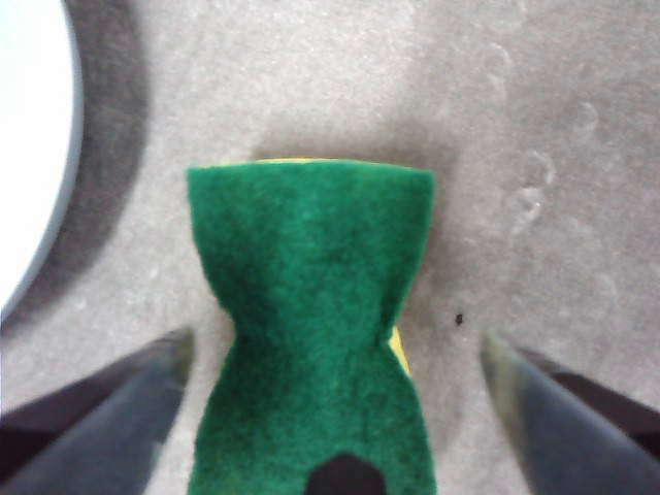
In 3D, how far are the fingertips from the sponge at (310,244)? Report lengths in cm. 3.1
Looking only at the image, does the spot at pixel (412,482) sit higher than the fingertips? no
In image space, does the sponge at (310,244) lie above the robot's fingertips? yes
